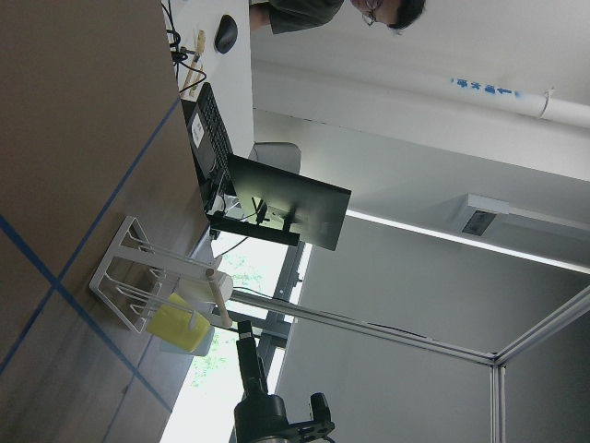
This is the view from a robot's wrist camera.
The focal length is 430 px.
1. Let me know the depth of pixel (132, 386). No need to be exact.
0.9 metres
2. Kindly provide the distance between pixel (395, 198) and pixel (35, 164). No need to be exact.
2.5 metres
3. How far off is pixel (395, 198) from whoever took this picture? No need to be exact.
2.8 metres
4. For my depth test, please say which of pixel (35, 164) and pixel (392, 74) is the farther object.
Pixel (392, 74)
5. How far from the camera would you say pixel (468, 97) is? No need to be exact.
2.4 metres
